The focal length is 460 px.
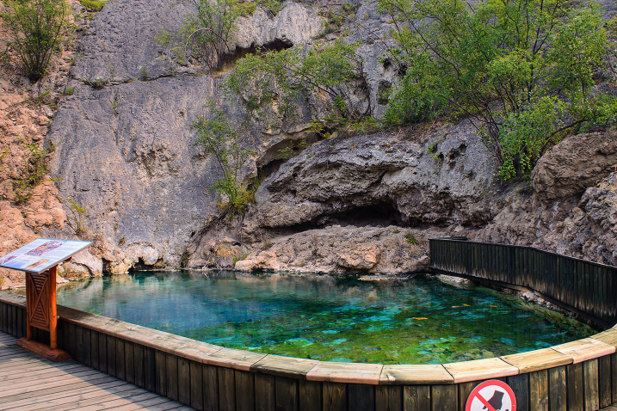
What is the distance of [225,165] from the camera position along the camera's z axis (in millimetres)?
18989

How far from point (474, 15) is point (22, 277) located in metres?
16.4

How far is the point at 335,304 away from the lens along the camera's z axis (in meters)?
11.7

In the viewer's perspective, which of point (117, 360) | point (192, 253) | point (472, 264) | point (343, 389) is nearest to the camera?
point (343, 389)

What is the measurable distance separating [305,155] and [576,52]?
33.2 ft

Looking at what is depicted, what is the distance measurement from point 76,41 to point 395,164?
1711cm

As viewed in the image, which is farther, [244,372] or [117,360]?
[117,360]

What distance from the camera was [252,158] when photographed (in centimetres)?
1964

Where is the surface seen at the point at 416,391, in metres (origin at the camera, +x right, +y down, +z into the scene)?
(0.77, 1.35, 3.36)

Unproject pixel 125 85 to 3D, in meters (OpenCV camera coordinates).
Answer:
(-8.68, -5.67, 21.25)

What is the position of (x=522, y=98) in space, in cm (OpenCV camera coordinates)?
(648, -325, 1413)

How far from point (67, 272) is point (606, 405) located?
15752 mm

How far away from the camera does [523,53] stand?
1316 centimetres

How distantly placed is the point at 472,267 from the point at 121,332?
1021 cm

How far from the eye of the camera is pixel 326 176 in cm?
1846

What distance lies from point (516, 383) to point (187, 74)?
20851mm

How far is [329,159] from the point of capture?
18.4 metres

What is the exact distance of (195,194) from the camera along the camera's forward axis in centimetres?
1914

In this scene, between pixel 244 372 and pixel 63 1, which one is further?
pixel 63 1

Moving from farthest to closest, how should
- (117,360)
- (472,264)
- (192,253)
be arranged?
1. (192,253)
2. (472,264)
3. (117,360)

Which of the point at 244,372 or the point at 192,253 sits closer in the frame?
the point at 244,372

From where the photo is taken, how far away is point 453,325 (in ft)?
31.1

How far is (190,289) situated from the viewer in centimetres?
1405
